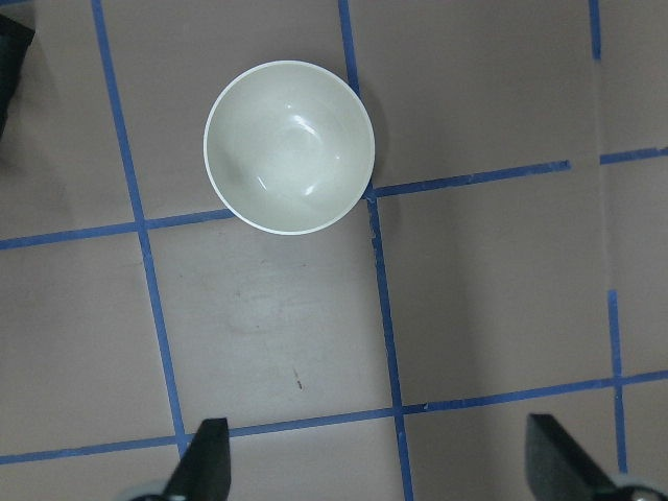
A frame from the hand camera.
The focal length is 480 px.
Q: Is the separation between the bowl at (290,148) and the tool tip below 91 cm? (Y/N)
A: Y.
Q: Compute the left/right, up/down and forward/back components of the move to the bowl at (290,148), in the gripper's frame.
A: Left: 6.3 cm, up: 12.5 cm and forward: 35.3 cm.
